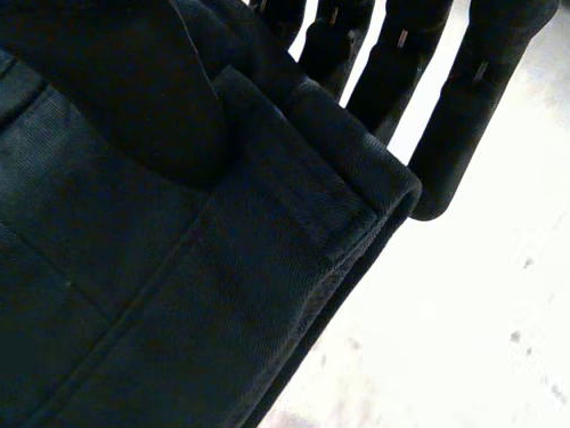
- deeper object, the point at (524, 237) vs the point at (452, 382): The point at (524, 237)
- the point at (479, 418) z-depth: 54.3 cm
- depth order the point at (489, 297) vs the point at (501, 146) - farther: The point at (501, 146)
